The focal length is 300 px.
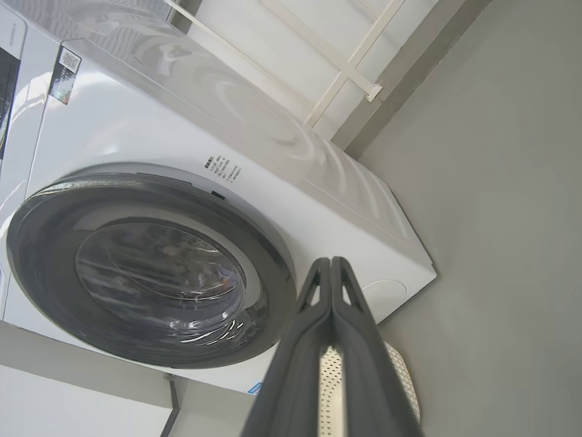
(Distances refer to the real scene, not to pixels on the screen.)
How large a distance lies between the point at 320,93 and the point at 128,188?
36.08 inches

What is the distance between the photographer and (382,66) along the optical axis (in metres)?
1.14

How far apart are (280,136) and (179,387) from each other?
65.52 inches

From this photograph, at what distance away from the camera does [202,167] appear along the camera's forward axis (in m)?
0.43

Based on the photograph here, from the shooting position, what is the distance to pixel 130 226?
0.49 meters

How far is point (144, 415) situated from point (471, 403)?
168.9 centimetres

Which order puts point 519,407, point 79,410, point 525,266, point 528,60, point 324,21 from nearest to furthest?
point 519,407 → point 525,266 → point 528,60 → point 324,21 → point 79,410

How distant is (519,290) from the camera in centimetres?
43.4

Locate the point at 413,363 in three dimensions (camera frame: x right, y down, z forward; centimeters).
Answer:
(23.3, 27.7, 54.7)

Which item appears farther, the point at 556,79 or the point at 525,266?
the point at 556,79

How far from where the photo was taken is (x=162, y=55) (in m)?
0.48

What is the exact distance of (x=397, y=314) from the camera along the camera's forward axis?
634 millimetres

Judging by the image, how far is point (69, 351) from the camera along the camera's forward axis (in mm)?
1601

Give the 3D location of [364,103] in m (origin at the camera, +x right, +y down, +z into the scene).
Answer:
(0.290, -0.456, 1.148)

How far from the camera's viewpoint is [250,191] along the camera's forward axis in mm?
449

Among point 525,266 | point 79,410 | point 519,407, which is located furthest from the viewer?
point 79,410

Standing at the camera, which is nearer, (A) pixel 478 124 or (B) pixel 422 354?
(B) pixel 422 354

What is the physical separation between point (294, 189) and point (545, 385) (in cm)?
43.4

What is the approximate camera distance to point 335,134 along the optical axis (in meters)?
1.24

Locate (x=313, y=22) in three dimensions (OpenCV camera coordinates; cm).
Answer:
(7.6, -68.2, 101.7)

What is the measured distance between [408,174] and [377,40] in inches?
23.56

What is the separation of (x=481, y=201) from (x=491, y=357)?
0.31 metres

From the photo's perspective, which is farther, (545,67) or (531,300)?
(545,67)
